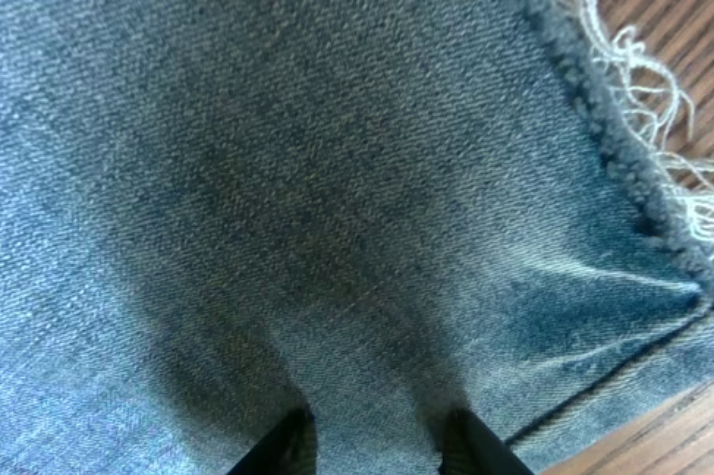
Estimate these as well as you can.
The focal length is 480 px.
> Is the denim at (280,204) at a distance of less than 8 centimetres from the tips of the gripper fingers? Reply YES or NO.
YES
